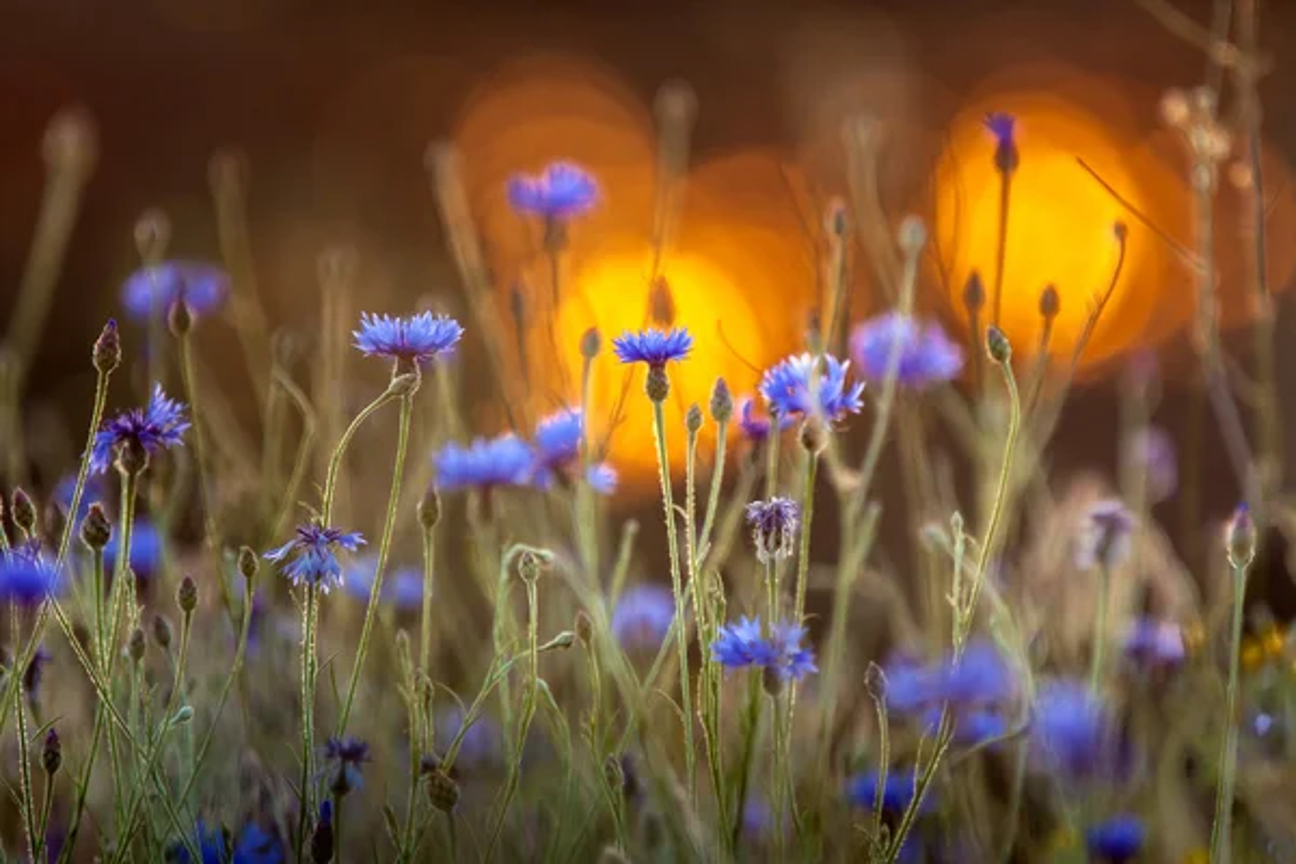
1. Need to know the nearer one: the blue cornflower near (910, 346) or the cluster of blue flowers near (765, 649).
The cluster of blue flowers.
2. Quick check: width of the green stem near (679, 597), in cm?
Approx. 0.3 centimeters.
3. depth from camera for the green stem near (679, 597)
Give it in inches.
Approx. 34.9 inches.
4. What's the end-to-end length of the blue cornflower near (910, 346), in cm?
Approx. 5.3 centimeters.
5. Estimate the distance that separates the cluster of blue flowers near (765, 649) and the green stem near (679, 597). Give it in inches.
Approx. 1.6 inches.
